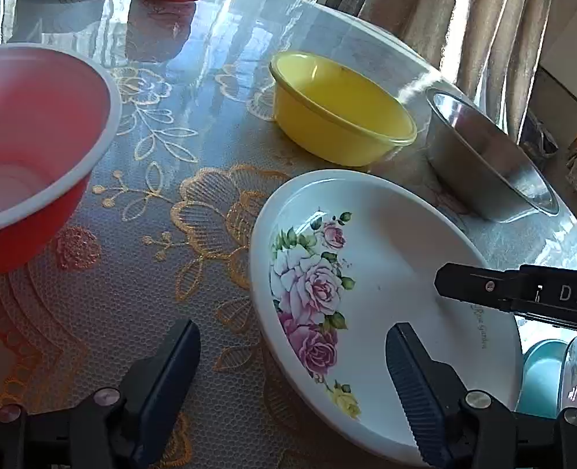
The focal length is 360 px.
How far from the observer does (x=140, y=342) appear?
0.116 m

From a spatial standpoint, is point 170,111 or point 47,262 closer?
point 47,262

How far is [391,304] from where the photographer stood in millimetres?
174

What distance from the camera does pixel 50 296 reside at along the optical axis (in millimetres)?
109

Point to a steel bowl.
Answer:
[488,158]

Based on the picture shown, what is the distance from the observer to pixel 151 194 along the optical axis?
0.521 ft

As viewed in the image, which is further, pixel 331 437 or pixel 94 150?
pixel 331 437

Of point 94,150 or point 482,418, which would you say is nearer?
point 482,418

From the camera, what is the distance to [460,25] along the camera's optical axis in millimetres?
817

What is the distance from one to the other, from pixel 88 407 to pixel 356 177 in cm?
16.7

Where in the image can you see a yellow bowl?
(343, 111)

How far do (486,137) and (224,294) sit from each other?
342mm

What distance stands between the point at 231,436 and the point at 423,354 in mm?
69

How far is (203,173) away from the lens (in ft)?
0.597

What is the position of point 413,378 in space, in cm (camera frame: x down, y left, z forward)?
(4.0, -3.5, 8.9)

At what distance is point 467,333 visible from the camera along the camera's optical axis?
0.172 meters

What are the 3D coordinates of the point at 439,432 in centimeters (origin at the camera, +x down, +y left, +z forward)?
(4.7, -3.5, 6.9)

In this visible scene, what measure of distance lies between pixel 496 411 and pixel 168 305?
0.377 feet

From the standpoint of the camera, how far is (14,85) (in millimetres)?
116
